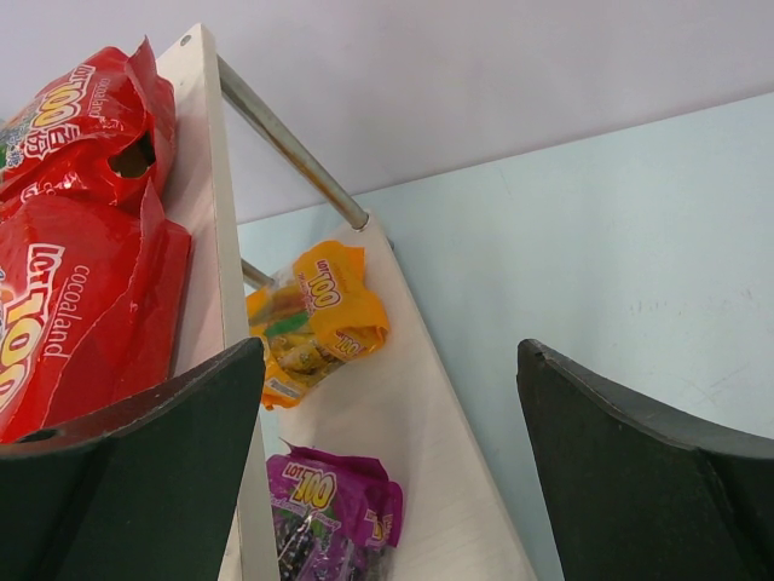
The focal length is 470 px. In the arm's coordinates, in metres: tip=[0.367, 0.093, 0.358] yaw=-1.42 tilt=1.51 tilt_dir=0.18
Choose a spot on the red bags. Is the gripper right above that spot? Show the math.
Red bags: at (73, 291)
Spot straight below the gripper: (599, 518)
Gap right in the image ≈ -0.102 m
Gap up in the image ≈ 0.027 m
Image right, in the arm's axes = (cos(yaw), sin(yaw)) = (cos(-1.42), sin(-1.42)) = (0.150, -0.989)
Image up, in the arm's axes = (-sin(yaw), cos(yaw)) = (0.989, 0.150)
Move = gap right × image right + gap up × image up = -0.102 × (0.150, -0.989) + 0.027 × (0.989, 0.150) = (0.011, 0.105) m
Goal = tip + move = (0.367, 0.093) + (0.011, 0.105) = (0.378, 0.198) m
Distance to move = √(0.011² + 0.105²) = 0.106 m
Lined up (within 0.02 m)? 0.106 ≥ 0.02, so no
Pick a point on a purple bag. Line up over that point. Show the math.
Purple bag: at (333, 513)
Spot straight below the gripper: (599, 518)
Gap right in the image ≈ -0.187 m
Gap up in the image ≈ 0.003 m
Image right, in the arm's axes = (cos(yaw), sin(yaw)) = (cos(-1.42), sin(-1.42)) = (0.150, -0.989)
Image up, in the arm's axes = (-sin(yaw), cos(yaw)) = (0.989, 0.150)
Move = gap right × image right + gap up × image up = -0.187 × (0.150, -0.989) + 0.003 × (0.989, 0.150) = (-0.025, 0.185) m
Goal = tip + move = (0.367, 0.093) + (-0.025, 0.185) = (0.342, 0.278) m
Distance to move = √((-0.025)² + 0.185²) = 0.187 m
Already lined up (within 0.02 m)? 0.187 ≥ 0.02, so no
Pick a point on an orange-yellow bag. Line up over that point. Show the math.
Orange-yellow bag: at (315, 321)
Spot straight below the gripper: (599, 518)
Gap right in the image ≈ -0.206 m
Gap up in the image ≈ 0.182 m
Image right, in the arm's axes = (cos(yaw), sin(yaw)) = (cos(-1.42), sin(-1.42)) = (0.150, -0.989)
Image up, in the arm's axes = (-sin(yaw), cos(yaw)) = (0.989, 0.150)
Move = gap right × image right + gap up × image up = -0.206 × (0.150, -0.989) + 0.182 × (0.989, 0.150) = (0.149, 0.231) m
Goal = tip + move = (0.367, 0.093) + (0.149, 0.231) = (0.516, 0.324) m
Distance to move = √(0.149² + 0.231²) = 0.275 m
Already lined up (within 0.02 m)? 0.275 ≥ 0.02, so no
